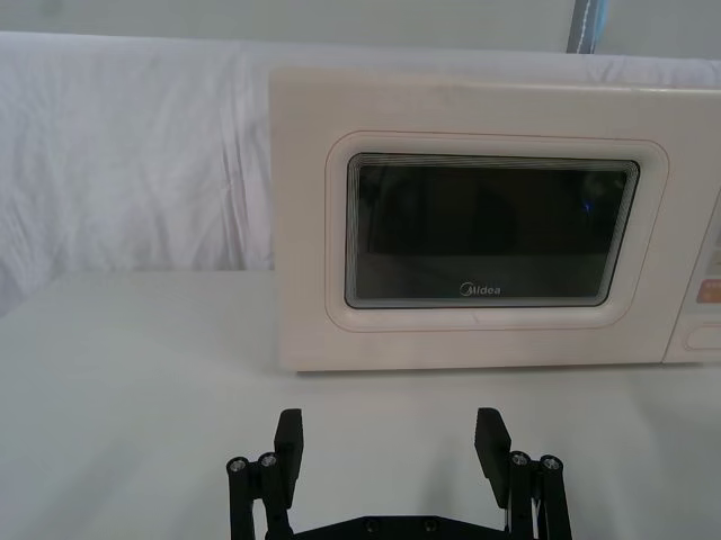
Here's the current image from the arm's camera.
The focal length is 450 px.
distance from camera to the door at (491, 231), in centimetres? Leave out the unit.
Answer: 35.0
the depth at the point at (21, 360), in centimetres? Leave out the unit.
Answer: 42.3
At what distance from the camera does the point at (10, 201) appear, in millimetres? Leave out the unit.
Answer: 630
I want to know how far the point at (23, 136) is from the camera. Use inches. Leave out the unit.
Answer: 23.6
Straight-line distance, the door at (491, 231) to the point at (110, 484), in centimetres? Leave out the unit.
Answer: 32.8
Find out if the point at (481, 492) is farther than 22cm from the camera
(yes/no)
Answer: Yes
